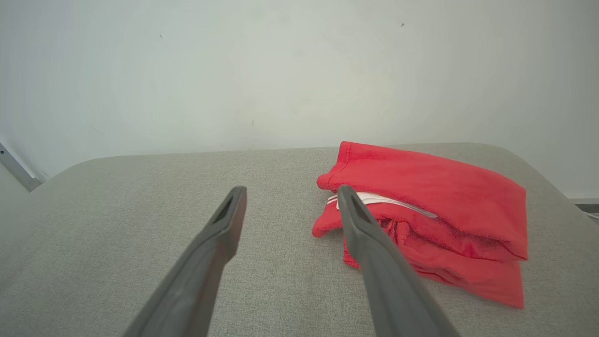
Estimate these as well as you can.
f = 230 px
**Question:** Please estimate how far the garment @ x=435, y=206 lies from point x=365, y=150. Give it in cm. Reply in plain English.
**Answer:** Looks like 12.1cm.

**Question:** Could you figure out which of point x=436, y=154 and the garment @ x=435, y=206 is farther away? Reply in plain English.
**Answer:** The farther one is point x=436, y=154.

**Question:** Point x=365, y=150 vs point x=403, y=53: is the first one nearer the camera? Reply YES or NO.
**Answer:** YES.

